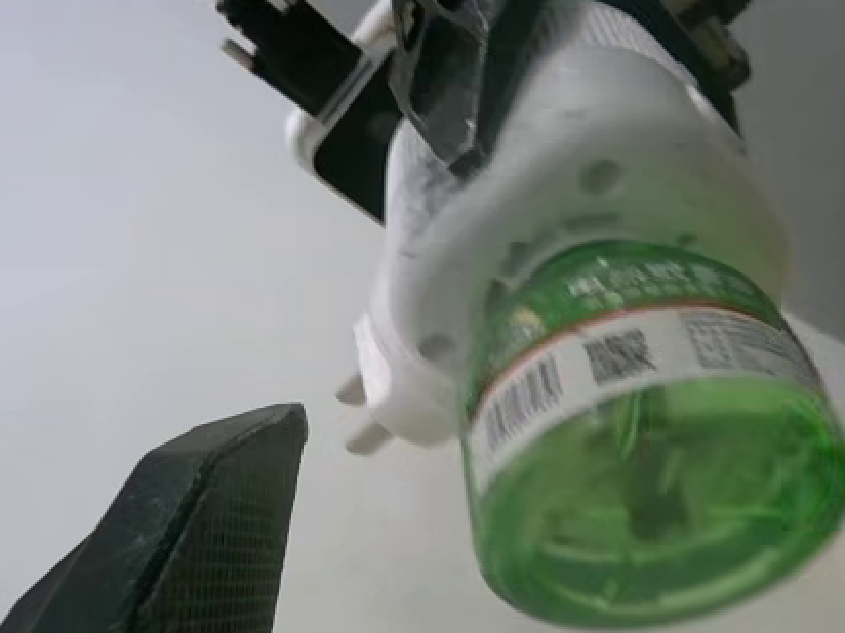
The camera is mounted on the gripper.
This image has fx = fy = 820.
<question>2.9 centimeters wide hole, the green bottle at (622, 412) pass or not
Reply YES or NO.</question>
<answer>NO</answer>
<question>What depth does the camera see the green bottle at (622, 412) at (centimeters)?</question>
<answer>8.9</answer>
